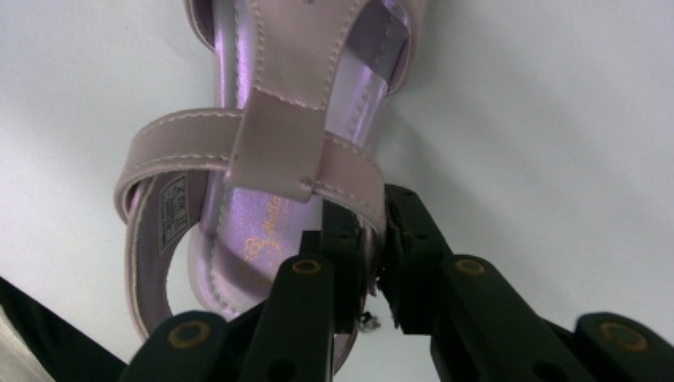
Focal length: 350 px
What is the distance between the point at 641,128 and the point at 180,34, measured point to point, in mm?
Around 170 mm, point to point.
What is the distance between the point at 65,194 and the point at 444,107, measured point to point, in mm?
Around 150 mm, point to point.
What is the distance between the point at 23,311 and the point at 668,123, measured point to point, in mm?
Around 289 mm, point to point.
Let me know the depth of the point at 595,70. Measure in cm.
I'd estimate 12.1 cm.
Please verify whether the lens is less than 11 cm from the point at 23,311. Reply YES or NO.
NO
